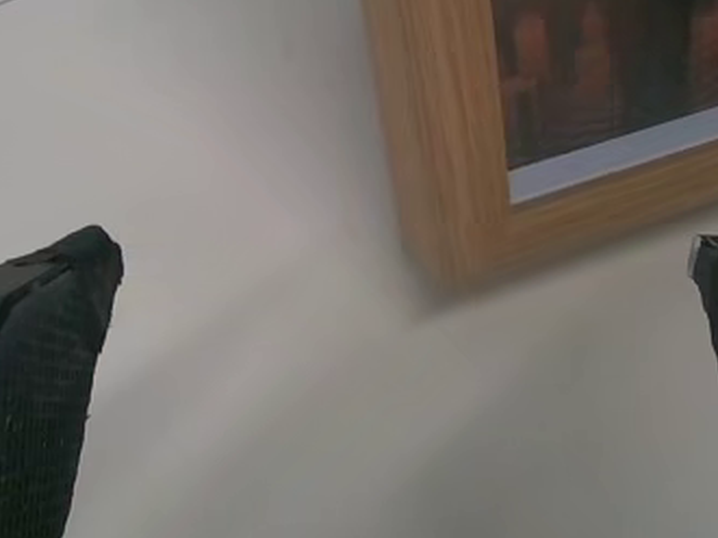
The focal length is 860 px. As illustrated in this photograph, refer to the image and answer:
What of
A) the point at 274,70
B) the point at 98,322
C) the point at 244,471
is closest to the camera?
the point at 98,322

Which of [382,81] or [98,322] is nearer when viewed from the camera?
[98,322]

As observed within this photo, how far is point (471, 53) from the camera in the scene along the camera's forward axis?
15.0 centimetres

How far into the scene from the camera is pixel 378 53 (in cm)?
15.9

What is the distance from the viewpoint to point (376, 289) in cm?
18.5

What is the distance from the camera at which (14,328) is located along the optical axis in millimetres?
74

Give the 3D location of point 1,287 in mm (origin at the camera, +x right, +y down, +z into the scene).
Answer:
(-33, 2, 77)

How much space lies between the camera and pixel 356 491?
0.158 m

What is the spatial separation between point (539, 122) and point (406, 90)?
1.35 inches

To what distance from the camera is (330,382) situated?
0.173m

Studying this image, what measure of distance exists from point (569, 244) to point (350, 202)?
0.051 meters

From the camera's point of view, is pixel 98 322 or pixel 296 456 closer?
pixel 98 322

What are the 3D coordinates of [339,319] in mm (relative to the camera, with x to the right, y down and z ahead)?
(-4, 10, 180)

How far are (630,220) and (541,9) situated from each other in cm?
4.7

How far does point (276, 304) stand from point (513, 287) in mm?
51

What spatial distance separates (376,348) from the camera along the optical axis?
17.7 cm

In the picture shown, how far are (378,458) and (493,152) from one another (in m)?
0.061

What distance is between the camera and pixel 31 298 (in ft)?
0.257

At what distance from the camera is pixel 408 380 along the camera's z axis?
0.569ft

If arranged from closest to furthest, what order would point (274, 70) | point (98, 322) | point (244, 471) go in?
1. point (98, 322)
2. point (244, 471)
3. point (274, 70)

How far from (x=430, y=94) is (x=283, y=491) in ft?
0.247

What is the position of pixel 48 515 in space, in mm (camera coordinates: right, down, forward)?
(-29, 23, 82)
